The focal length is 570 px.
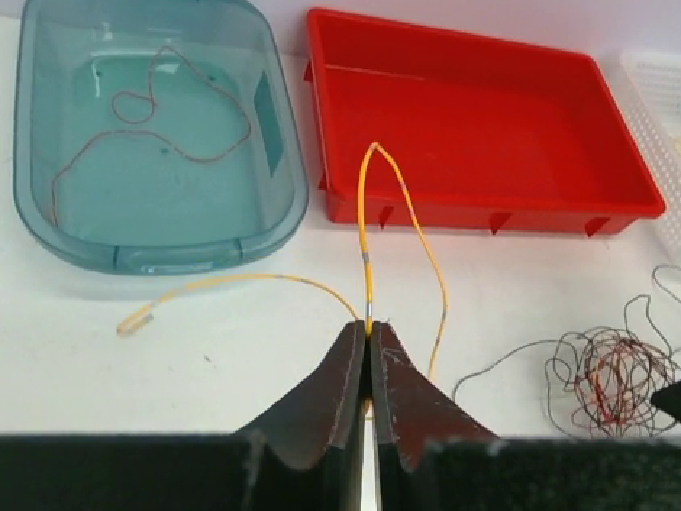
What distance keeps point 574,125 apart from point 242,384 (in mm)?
623

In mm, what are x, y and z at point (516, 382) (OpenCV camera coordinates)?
(186, 138, 595)

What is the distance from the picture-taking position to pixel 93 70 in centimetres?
67.0

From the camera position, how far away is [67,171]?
1.928ft

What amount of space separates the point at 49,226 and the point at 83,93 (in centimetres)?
25.0

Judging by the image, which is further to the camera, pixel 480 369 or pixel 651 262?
pixel 651 262

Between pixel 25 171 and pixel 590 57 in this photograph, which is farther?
pixel 590 57

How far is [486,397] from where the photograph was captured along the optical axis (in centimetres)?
57.8

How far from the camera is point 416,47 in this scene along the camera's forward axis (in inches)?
29.95

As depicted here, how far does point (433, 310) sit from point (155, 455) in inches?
23.49

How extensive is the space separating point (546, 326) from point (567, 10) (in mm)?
440

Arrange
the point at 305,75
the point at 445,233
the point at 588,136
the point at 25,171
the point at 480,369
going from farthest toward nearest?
the point at 588,136 → the point at 305,75 → the point at 445,233 → the point at 480,369 → the point at 25,171

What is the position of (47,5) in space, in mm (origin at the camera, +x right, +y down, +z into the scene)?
(-317, -269, 613)

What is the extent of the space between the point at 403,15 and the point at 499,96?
0.642 ft

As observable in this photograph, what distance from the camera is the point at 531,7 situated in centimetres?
74.9

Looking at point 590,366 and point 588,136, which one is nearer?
point 590,366

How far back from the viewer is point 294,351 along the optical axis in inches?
21.78

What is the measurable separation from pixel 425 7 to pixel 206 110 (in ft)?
1.031

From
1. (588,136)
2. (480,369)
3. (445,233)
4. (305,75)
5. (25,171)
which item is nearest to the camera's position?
(25,171)

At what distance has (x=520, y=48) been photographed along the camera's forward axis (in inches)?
30.83

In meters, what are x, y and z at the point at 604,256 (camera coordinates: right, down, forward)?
(0.344, 0.002, 0.725)

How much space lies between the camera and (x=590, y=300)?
68.0 centimetres

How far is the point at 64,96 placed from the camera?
24.96 inches
